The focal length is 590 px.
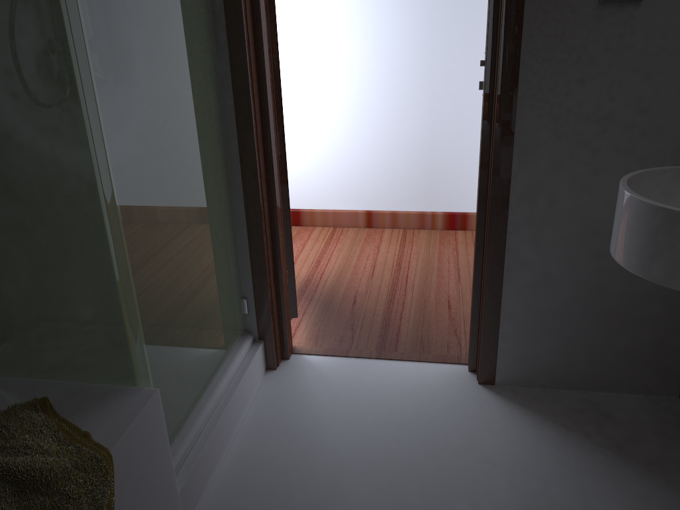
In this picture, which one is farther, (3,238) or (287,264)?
(287,264)

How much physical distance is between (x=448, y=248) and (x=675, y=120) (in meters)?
1.68

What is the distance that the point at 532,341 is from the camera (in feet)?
6.60

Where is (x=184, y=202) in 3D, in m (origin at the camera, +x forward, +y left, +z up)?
(1.63, 0.43, 0.15)

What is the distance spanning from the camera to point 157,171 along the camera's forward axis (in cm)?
147

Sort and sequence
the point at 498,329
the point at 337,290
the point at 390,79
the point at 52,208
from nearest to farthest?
1. the point at 52,208
2. the point at 498,329
3. the point at 337,290
4. the point at 390,79

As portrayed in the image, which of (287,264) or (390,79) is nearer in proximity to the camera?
(287,264)

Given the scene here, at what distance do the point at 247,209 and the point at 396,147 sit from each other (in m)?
1.63

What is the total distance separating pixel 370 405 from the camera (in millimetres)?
2021

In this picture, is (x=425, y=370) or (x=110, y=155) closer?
(x=110, y=155)

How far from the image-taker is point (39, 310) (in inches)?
54.0

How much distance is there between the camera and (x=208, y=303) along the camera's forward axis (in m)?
1.82

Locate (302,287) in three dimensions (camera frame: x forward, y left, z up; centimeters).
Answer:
(289, 18, -16)

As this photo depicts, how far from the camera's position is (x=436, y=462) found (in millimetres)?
1758

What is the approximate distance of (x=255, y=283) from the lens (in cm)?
211

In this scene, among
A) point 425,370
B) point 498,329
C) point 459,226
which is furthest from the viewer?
point 459,226

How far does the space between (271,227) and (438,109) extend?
162cm

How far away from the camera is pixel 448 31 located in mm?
3140

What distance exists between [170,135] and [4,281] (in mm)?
527

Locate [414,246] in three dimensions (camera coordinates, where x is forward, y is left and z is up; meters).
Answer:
(3.33, -0.42, 0.05)

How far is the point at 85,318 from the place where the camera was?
1.36m

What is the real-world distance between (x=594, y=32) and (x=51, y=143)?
141cm

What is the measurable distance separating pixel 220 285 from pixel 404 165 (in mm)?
1842
